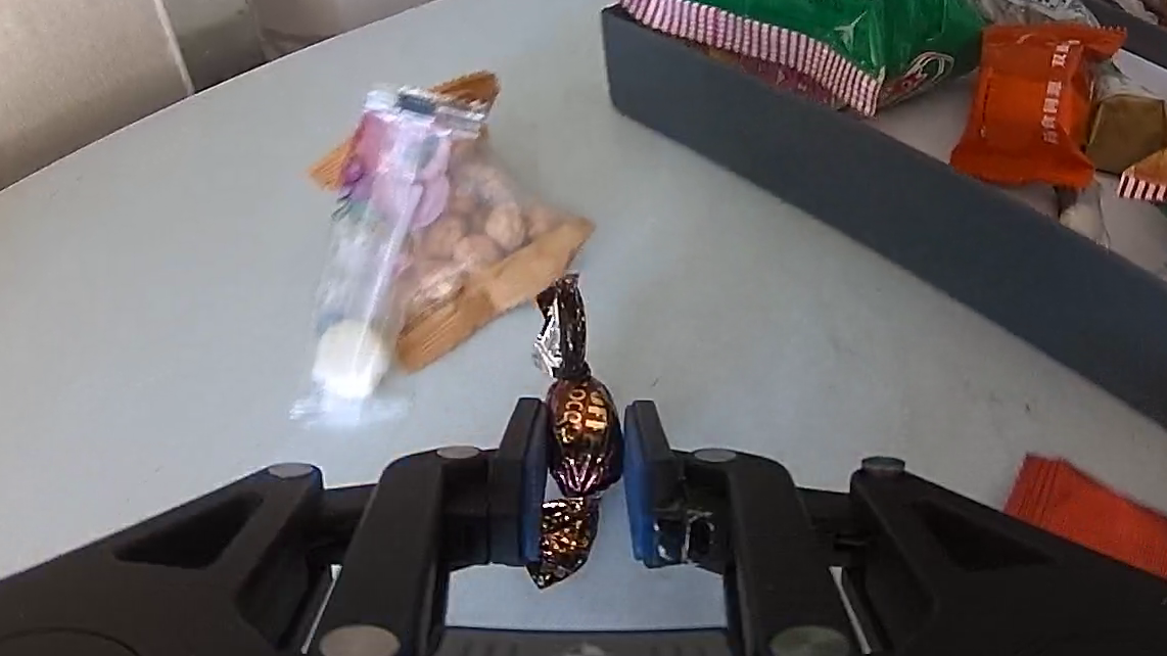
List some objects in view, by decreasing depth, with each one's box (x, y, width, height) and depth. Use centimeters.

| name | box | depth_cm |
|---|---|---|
| orange snack packet | [950, 22, 176, 167] | 21.2 |
| nut snack packet | [309, 72, 284, 300] | 21.2 |
| clear wrapped lollipop | [293, 89, 189, 327] | 20.9 |

